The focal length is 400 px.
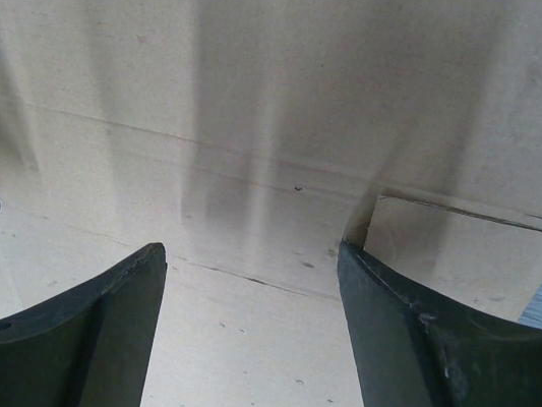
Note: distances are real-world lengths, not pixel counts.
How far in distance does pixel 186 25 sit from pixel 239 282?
4.18 inches

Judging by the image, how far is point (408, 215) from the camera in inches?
5.35

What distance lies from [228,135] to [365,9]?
5.9 centimetres

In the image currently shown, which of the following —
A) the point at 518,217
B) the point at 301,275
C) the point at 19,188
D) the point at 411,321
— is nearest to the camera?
the point at 411,321

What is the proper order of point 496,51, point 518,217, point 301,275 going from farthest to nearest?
point 301,275, point 518,217, point 496,51

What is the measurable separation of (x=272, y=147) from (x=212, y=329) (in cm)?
10.6

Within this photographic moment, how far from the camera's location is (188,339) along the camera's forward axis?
0.682ft

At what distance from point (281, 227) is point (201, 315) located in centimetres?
7.4

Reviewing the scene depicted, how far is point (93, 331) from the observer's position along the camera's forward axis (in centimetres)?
8.5

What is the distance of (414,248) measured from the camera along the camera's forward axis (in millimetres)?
142

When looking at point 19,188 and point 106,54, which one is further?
point 19,188

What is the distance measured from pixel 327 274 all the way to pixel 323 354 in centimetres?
4.9

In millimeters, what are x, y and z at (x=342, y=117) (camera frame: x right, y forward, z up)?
(22, 125, 27)

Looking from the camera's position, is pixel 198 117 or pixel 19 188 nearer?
pixel 198 117

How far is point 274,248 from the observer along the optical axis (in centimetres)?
16.1

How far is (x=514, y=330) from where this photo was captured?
0.07 metres

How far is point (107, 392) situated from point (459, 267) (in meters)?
0.12

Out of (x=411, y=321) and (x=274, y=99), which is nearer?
(x=411, y=321)

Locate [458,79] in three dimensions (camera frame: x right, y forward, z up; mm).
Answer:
(51, 110, 34)

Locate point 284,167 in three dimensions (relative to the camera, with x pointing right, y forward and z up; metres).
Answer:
(0.005, 0.141, 0.013)

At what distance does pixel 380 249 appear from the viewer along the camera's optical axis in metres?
0.15

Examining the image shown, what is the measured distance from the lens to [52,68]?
149mm

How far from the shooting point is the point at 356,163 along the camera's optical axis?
0.13m
